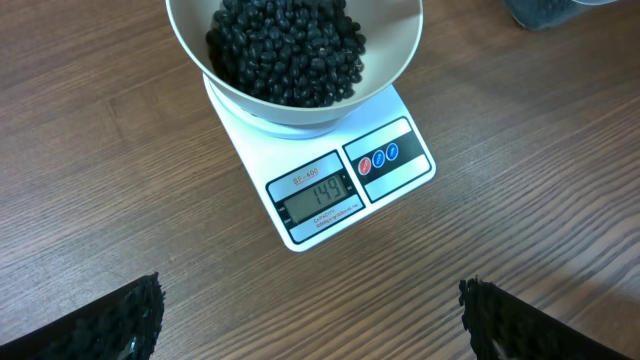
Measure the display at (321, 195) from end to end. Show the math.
Physical span ≈ 5.0 cm
Edge pixels: (289, 213), (342, 184)
Span in the image = √((342 - 289)² + (213 - 184)²) = 60 px
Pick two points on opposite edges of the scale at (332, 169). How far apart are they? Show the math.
Physical span ≈ 14.9 cm
Edge pixels: (246, 168), (394, 90)
Span in the image = √((394 - 246)² + (168 - 90)²) = 167 px
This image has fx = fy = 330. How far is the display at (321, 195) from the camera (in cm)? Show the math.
Depth = focal length × physical span / span in the image = 330 × 5.0 / 60 = 27.5 cm
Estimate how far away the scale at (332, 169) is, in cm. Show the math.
Depth = focal length × physical span / span in the image = 330 × 14.9 / 167 = 29.4 cm
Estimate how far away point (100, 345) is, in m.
0.07
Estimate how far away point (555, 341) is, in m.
0.06
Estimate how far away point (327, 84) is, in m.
0.26
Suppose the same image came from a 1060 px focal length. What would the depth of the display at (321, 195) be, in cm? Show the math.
Depth = focal length × physical span / span in the image = 1060 × 5.0 / 60 = 88.3 cm
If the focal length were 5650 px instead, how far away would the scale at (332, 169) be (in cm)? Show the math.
Depth = focal length × physical span / span in the image = 5650 × 14.9 / 167 = 504.1 cm
